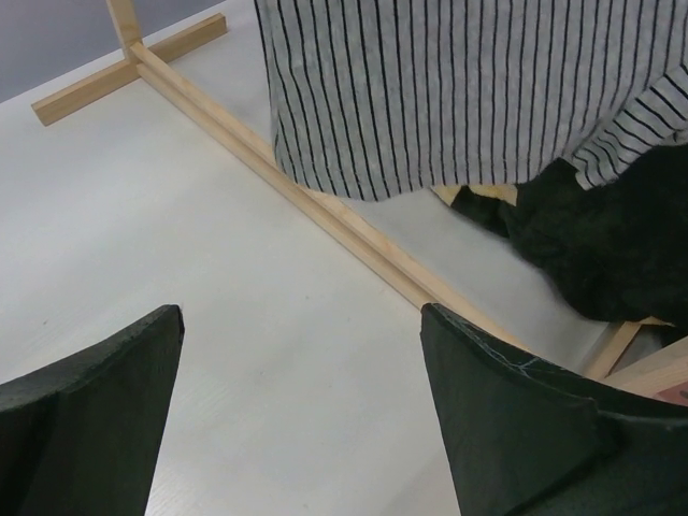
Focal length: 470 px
Q: what's the real distance pixel (16, 325) to pixel (643, 198)
(Unit: inches)
A: Approximately 20.4 inches.
Q: Pixel (643, 198) or pixel (405, 310), farther from camera?
A: Pixel (405, 310).
Q: Camera distance of pixel (43, 46), in inches?
A: Approximately 22.6 inches.
Q: Distance between pixel (396, 329) and pixel (452, 446) please
(Unit: inches)
A: Approximately 11.8 inches.
